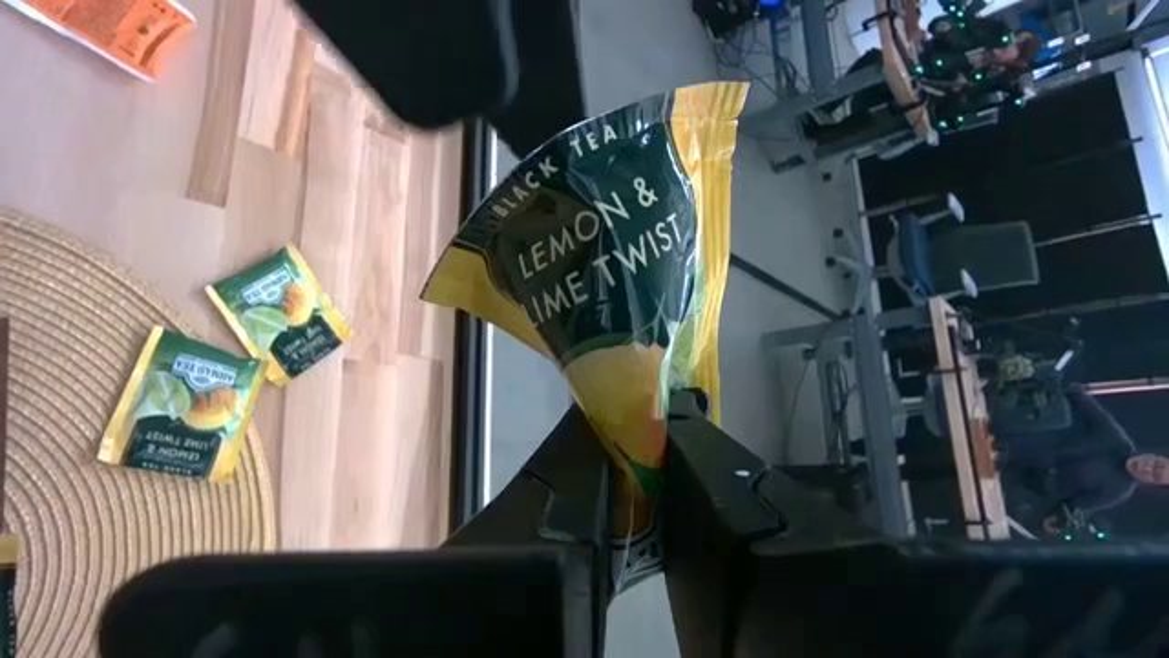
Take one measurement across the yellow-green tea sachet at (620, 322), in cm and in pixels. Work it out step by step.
Physical span ≈ 4.1 cm
Edge pixels: (463, 309), (718, 331)
Span in pixels = √((718 - 463)² + (331 - 309)²) = 256 px
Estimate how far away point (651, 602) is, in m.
2.103
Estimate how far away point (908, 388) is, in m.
2.707
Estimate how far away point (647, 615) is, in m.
2.071
